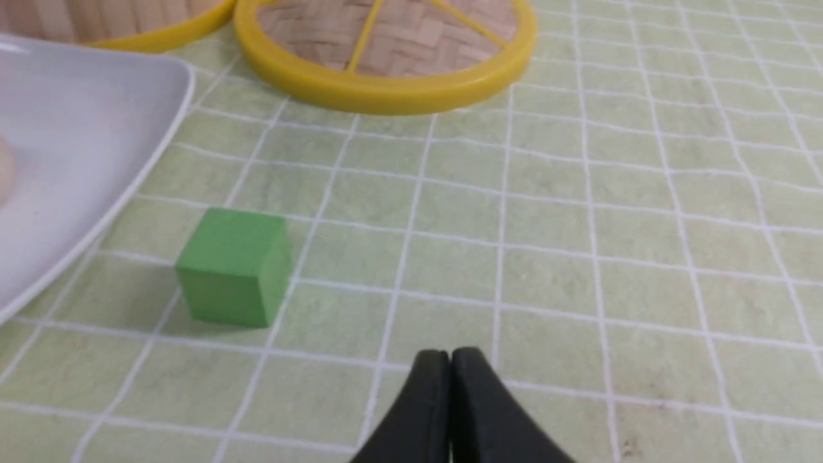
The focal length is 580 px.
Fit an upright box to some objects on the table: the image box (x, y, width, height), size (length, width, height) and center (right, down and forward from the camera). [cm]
green cube: [176, 208, 116, 119]; [3.7, 3.6, 3.5]; [-7.4, 1.8, 25.7] cm

